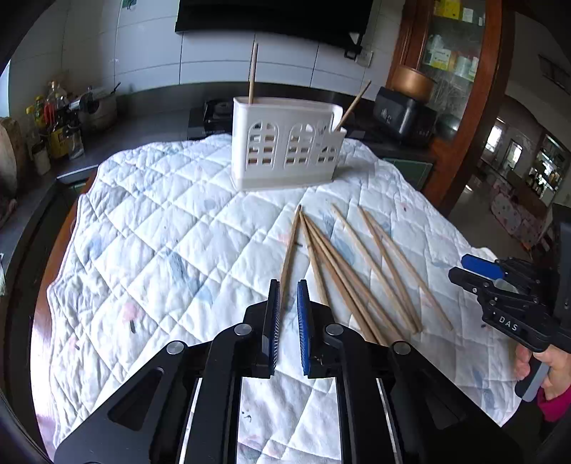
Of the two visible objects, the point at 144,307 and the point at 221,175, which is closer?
the point at 144,307

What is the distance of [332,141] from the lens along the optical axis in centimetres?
35.9

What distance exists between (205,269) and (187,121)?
682 millimetres

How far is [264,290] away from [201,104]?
98.5 centimetres

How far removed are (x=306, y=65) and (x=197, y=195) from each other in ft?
3.308

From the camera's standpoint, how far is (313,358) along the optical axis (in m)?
0.066

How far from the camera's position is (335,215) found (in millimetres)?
352

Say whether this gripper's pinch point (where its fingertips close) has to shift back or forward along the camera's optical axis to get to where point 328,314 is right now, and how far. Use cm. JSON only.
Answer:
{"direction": "back", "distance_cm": 4.0}

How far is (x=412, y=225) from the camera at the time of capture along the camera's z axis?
0.372 meters

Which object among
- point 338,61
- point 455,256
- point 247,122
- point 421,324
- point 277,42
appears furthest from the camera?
point 338,61

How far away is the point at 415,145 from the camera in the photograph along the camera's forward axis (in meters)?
0.907

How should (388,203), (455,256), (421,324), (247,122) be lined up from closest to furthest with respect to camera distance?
1. (421,324)
2. (247,122)
3. (455,256)
4. (388,203)

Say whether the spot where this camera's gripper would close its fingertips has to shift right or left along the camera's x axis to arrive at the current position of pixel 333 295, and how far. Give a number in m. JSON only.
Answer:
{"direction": "right", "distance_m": 0.052}

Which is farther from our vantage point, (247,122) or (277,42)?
(277,42)

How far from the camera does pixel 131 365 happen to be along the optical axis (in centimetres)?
13.9

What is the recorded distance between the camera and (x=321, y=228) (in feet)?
1.059

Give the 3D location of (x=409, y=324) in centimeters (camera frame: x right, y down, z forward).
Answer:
(14.5, 11.2, 21.8)

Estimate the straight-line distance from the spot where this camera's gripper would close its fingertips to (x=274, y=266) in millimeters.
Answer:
128

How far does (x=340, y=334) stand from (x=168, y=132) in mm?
754

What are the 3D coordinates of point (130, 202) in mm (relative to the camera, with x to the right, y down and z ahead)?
(-265, -47, 297)

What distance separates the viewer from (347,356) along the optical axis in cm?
6.1

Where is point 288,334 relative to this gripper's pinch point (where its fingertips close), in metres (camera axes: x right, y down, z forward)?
(0.000, 0.066, 0.067)

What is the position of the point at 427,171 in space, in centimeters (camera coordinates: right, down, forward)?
(72.4, -31.1, 95.5)

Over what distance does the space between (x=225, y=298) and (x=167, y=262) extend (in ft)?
0.285

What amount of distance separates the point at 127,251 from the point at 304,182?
1.031ft

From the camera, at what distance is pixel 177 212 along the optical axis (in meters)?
0.300

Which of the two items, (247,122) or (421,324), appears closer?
(421,324)
